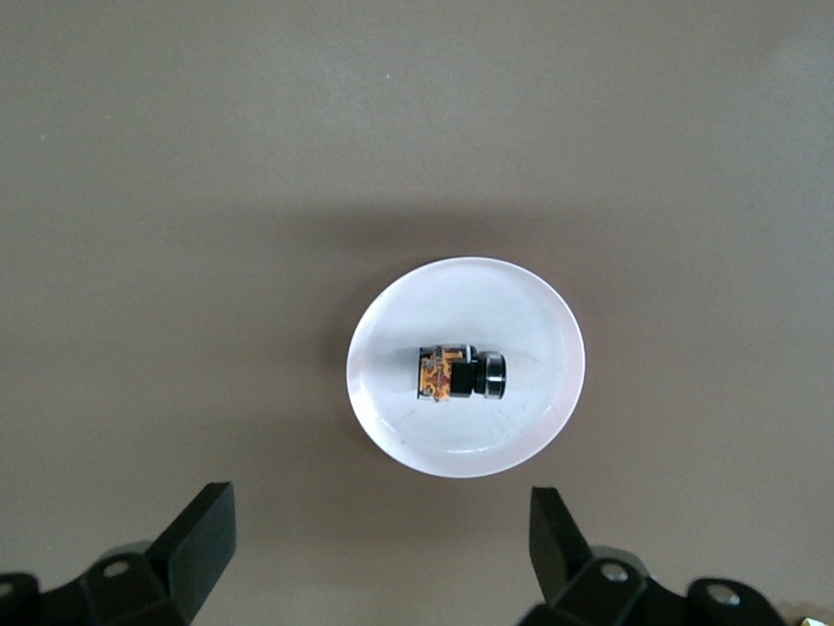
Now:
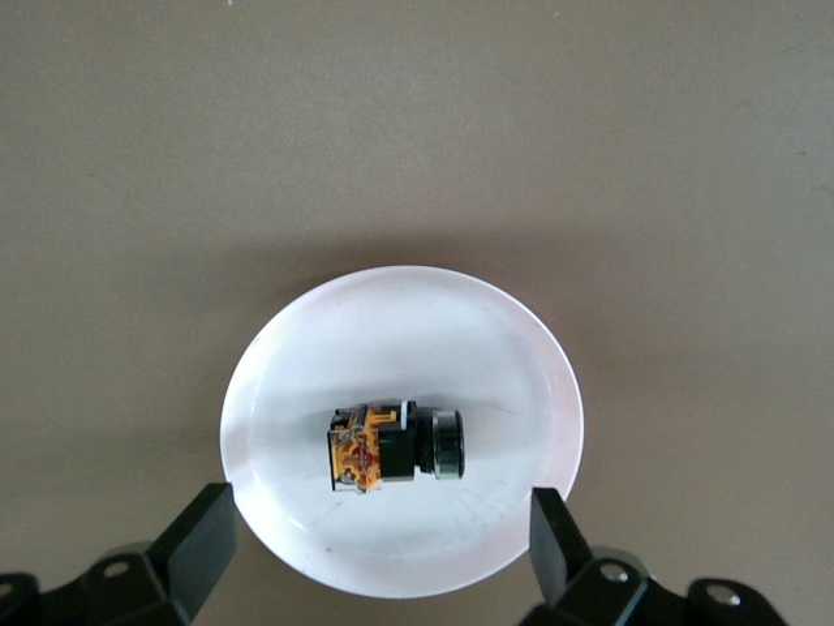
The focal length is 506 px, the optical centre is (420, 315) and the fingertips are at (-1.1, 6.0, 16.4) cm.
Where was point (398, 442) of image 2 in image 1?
[464, 371]
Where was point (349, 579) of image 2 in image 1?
[416, 462]
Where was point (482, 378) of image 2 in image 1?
[520, 336]
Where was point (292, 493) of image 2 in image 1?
[383, 401]
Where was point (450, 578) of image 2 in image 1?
[482, 468]
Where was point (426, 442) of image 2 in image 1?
[481, 373]
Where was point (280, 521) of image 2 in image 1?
[376, 419]
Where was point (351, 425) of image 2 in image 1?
[433, 357]
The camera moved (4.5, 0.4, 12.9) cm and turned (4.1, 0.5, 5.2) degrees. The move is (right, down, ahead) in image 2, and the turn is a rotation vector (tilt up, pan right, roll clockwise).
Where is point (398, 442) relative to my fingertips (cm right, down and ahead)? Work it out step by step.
Same point in image 1: (464, 371)
Lens distortion: small
With the camera's turn undone = (464, 371) rotated by (-4.1, -0.5, -5.2) degrees = (467, 404)
Shift in x = 467 - 398 = 69 px
Pixels from centre = 467 - 420 = 47 px
Depth = (focal length · move right - pixels from centre · move ahead) / shift = (506 · 4.5 - 47 · 12.9) / 69 = (2277 - 606.3) / 69 = 1670.7 / 69 = 24.2 cm
Right of the camera = (x - centre x) · depth / focal length = (398 - 420) · 24.2 / 506 = -1.1 cm
Down from the camera = (y - centre y) · depth / focal length = (442 - 315) · 24.2 / 506 = 6.1 cm
Offset = (right, down, depth) - fingertips = (-1.1, 6.1, 24.2) - (-1.1, 6.0, 16.4) = (0.0, 0.1, 7.8) cm
If I closed now, would that point be between the fingertips? no
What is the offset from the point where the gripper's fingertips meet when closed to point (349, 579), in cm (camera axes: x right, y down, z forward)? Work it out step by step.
Same point in image 1: (416, 462)
Lens distortion: small
With the camera's turn undone = (416, 462) rotated by (-4.1, -0.5, -5.2) degrees = (427, 502)
Shift in x = 427 - 349 = 78 px
Pixels from centre = 427 - 420 = 7 px
Depth = (focal length · move right - pixels from centre · move ahead) / shift = (506 · 4.5 - 7 · 12.9) / 78 = (2277 - 90.3) / 78 = 2186.7 / 78 = 28.0 cm
Right of the camera = (x - centre x) · depth / focal length = (349 - 420) · 28.0 / 506 = -3.9 cm
Down from the camera = (y - centre y) · depth / focal length = (579 - 315) · 28.0 / 506 = 14.6 cm
Offset = (right, down, depth) - fingertips = (-3.9, 14.6, 28.0) - (-1.1, 6.0, 16.4) = (-2.8, 8.6, 11.6) cm
If I closed now, would that point be between the fingertips? no
